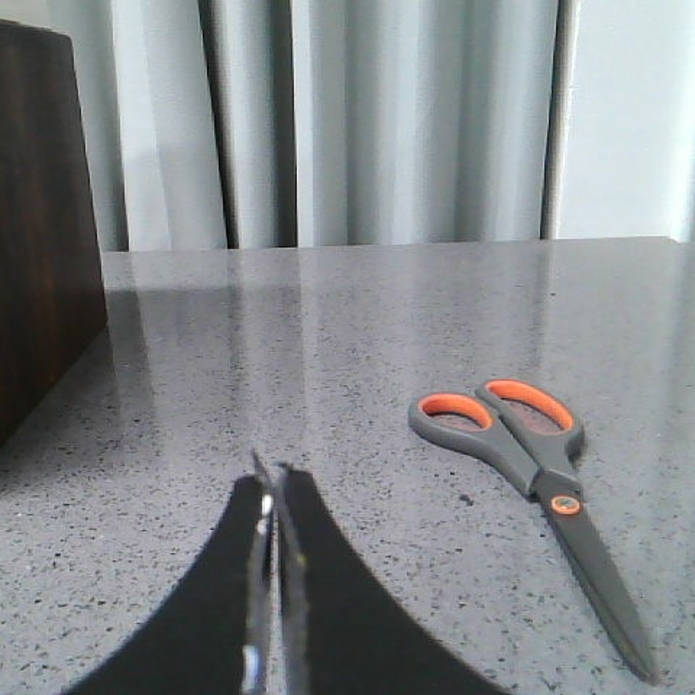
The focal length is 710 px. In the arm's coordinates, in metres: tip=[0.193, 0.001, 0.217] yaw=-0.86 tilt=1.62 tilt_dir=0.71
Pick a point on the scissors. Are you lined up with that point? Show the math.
Scissors: at (540, 466)
Going straight down, the gripper lands: below the picture
Gap right in the picture ≈ 0.111 m
Gap up in the picture ≈ 0.174 m
Picture right, in the arm's axes = (cos(yaw), sin(yaw)) = (cos(-0.86), sin(-0.86)) = (0.652, -0.758)
Picture up, in the arm's axes = (-sin(yaw), cos(yaw)) = (0.758, 0.652)
Move = gap right · picture right + gap up · picture up = 0.111 · (0.652, -0.758) + 0.174 · (0.758, 0.652) = (0.204, 0.029) m
Target = tip + move = (0.193, 0.001) + (0.204, 0.029) = (0.397, 0.030) m
Distance to move = √(0.204² + 0.029²) = 0.206 m
Lined up (within 0.02 m)? 0.206 ≥ 0.02, so no
